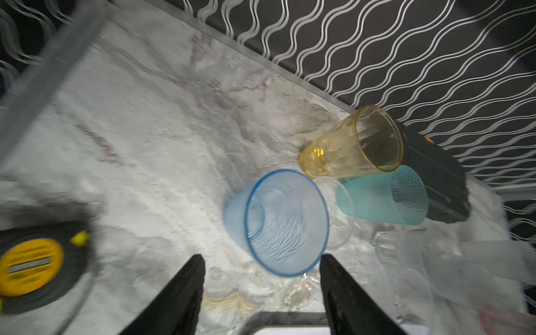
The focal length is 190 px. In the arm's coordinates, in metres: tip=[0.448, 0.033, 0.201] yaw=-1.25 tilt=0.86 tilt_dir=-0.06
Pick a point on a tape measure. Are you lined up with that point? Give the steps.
Tape measure: pixel (43, 253)
Where the gripper would land if it went straight down: (210, 238)
Gap right in the picture ≈ -0.153 m
Gap up in the picture ≈ -0.006 m
Picture right, in the arm's axes = (cos(yaw), sin(yaw)) = (cos(-1.25), sin(-1.25)) = (0.315, -0.949)
Picture up, in the arm's axes = (-sin(yaw), cos(yaw)) = (0.949, 0.315)
Move = gap right × picture right + gap up × picture up = -0.153 × (0.315, -0.949) + (-0.006) × (0.949, 0.315) = (-0.054, 0.143) m
Goal = tip + move = (0.448, 0.033) + (-0.054, 0.143) = (0.394, 0.176) m
Length of the move = √((-0.054)² + 0.143²) = 0.153 m
Lined up (within 0.02 m)? 0.153 ≥ 0.02, so no
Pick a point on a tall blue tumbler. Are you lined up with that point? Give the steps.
Tall blue tumbler: pixel (389, 198)
Where the gripper would land if it went straight down: (210, 238)
Gap right in the picture ≈ 0.220 m
Gap up in the picture ≈ 0.047 m
Picture right, in the arm's axes = (cos(yaw), sin(yaw)) = (cos(-1.25), sin(-1.25)) = (0.315, -0.949)
Picture up, in the arm's axes = (-sin(yaw), cos(yaw)) = (0.949, 0.315)
Move = gap right × picture right + gap up × picture up = 0.220 × (0.315, -0.949) + 0.047 × (0.949, 0.315) = (0.114, -0.194) m
Goal = tip + move = (0.448, 0.033) + (0.114, -0.194) = (0.562, -0.161) m
Length of the move = √(0.114² + (-0.194)²) = 0.225 m
Lined up (within 0.02 m)? 0.225 ≥ 0.02, so no
